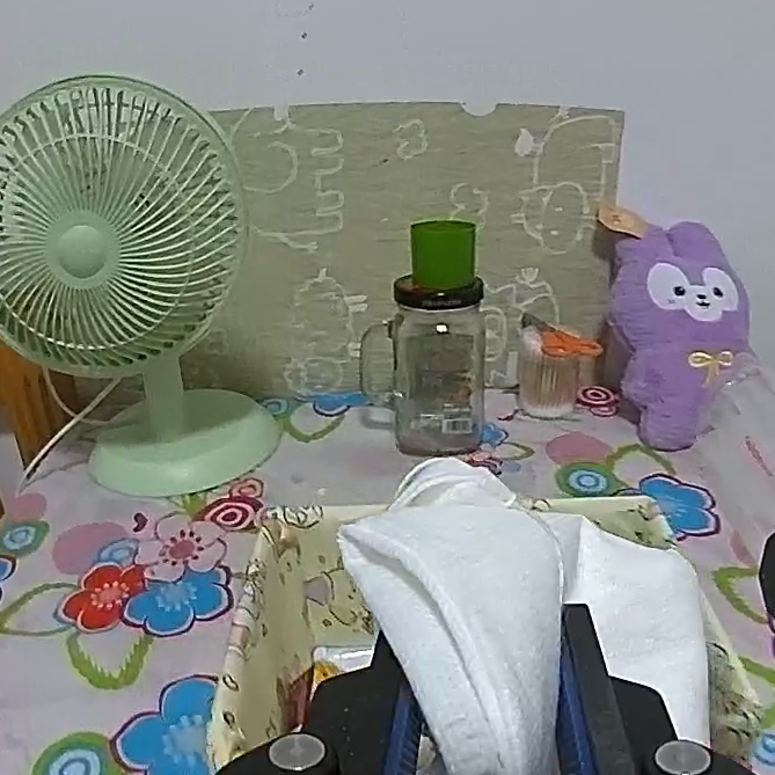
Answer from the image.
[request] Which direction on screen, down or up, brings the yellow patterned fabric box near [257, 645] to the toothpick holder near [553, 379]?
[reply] up
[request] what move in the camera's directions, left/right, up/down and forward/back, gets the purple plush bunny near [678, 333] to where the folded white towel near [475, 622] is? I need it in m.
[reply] 0.17 metres left; 0.11 metres down; 0.51 metres back
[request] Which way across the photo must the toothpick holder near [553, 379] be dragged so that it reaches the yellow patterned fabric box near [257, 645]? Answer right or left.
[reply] left
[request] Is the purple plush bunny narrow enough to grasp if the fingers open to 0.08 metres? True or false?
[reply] false
